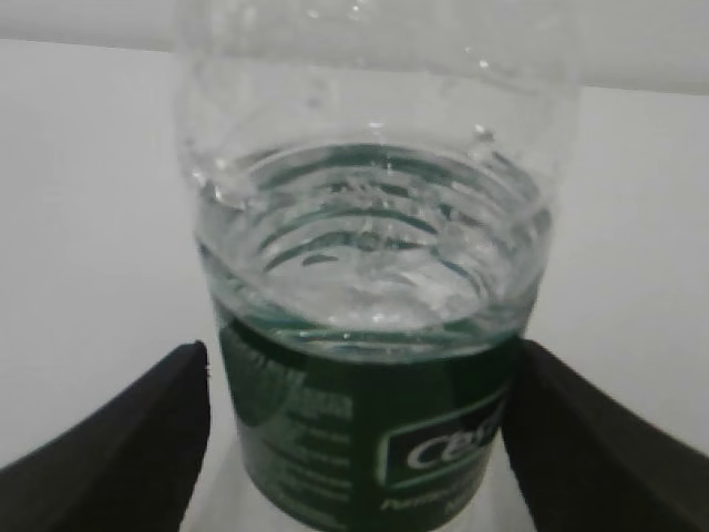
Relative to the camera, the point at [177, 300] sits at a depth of 20.2 centimeters.
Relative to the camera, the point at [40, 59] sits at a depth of 39.4 centimeters.
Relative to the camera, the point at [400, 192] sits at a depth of 25.9 centimeters.
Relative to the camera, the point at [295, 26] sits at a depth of 38.4 centimeters.
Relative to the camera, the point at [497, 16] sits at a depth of 35.2 centimeters.
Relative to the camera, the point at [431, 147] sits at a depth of 29.3 centimeters.
